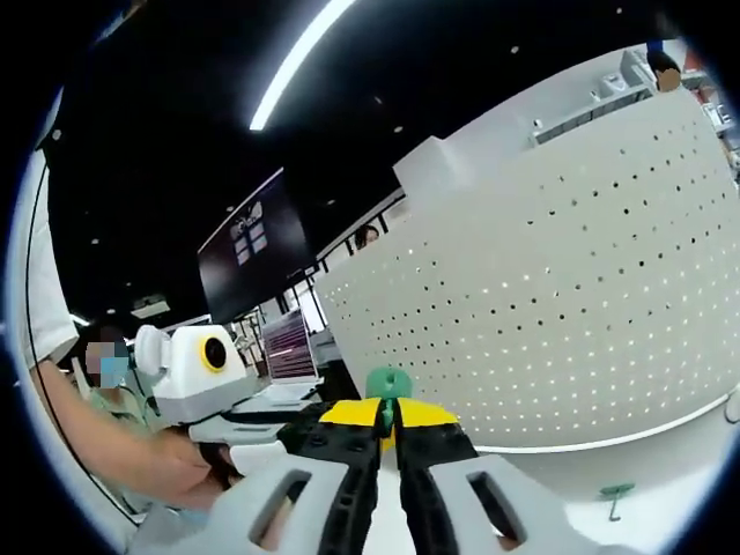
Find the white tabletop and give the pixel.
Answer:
(671, 473)

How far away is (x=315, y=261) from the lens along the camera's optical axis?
62.8 centimetres

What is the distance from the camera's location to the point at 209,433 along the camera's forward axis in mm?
94

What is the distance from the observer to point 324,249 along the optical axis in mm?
4919

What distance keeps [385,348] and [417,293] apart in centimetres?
12.8

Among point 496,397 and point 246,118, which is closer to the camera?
point 496,397

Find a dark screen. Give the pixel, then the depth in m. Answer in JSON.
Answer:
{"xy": [250, 249], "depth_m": 0.707}

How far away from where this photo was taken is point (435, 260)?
0.967 feet

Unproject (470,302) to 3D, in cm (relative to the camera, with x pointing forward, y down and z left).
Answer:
(27.6, 2.2, -10.2)

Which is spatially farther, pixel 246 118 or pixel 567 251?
pixel 246 118

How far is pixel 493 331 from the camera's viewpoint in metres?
0.26

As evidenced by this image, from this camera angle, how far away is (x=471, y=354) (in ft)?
0.95

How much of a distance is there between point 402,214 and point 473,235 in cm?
366.0

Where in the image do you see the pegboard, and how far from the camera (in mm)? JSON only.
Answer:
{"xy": [555, 288], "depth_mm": 203}

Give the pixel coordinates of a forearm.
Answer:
(104,444)

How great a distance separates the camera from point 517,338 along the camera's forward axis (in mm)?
243

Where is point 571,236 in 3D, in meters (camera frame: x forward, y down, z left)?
(0.180, -0.045, -0.180)

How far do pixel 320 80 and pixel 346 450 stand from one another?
2.44m

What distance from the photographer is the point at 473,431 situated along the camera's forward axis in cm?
31.1

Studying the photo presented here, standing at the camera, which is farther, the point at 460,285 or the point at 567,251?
the point at 460,285

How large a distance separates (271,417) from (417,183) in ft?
9.96
